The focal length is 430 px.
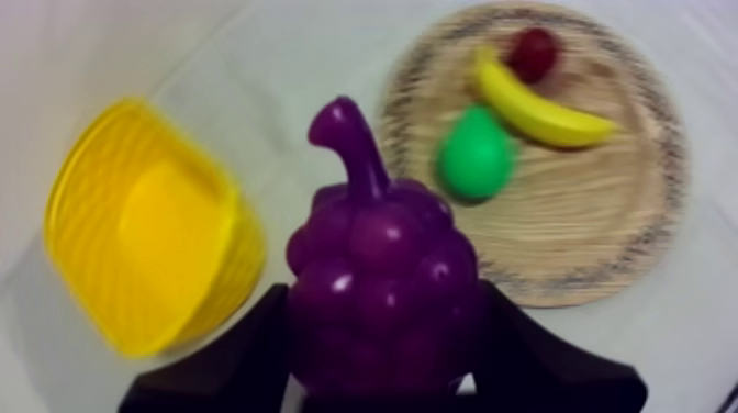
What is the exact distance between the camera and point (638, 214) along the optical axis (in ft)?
1.17

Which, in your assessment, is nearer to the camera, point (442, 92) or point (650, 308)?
point (650, 308)

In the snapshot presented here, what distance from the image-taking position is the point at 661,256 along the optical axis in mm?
349

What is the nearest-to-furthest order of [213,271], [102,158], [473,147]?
[213,271] < [473,147] < [102,158]

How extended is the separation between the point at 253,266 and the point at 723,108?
55.9cm

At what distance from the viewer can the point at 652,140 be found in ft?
1.21

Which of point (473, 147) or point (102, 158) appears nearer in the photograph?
point (473, 147)

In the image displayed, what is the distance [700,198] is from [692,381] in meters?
0.19

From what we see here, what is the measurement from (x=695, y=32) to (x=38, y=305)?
985 mm

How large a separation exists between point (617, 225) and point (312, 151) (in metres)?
0.32

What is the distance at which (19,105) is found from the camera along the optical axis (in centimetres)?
37.9

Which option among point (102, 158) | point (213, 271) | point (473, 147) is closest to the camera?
point (213, 271)

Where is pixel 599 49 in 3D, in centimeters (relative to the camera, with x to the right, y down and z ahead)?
(25.8, -17.9, 40.1)

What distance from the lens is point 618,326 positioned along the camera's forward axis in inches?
13.57

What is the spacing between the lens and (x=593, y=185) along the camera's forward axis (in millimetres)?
377

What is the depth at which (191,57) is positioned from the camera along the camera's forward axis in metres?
0.51

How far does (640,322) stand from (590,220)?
11.5 cm

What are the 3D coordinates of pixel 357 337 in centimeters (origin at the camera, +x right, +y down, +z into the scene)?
(-0.3, 3.3, 10.6)

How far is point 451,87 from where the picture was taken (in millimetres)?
426

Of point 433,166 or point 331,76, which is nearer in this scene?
point 433,166

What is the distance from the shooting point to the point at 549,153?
393 mm

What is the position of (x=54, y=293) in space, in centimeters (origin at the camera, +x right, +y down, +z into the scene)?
(-44.9, 12.0, 47.5)

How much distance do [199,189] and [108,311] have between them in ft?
0.57
